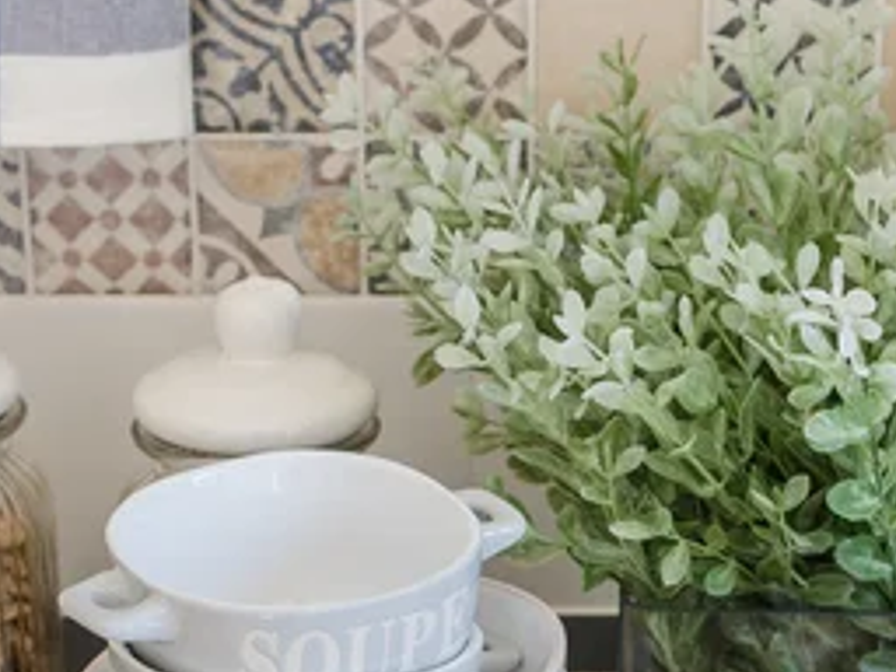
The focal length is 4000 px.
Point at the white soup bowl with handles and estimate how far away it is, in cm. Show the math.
Position in the image: (295, 572)
Edge pixels: (61, 593), (523, 533)
Size in pixels = sqrt((523 - 61)^2 + (593 - 533)^2) = 466 px
True size: about 16.6 cm
Depth = focal length * true size / size in pixels = 4000 * 16.6 / 466 = 142.5 cm
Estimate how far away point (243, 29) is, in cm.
174.2
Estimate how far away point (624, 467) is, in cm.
148.7
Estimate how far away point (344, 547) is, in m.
1.46
